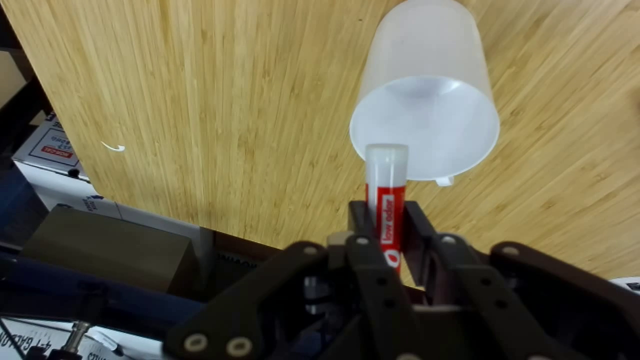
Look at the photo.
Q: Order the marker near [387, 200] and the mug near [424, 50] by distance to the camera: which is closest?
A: The marker.
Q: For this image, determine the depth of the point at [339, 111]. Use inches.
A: 11.9 in.
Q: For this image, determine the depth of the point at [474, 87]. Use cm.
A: 16.9 cm.
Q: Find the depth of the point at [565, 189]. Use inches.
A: 12.6 in.
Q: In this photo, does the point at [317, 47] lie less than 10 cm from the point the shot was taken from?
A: No.
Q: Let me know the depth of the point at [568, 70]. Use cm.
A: 23.8 cm.
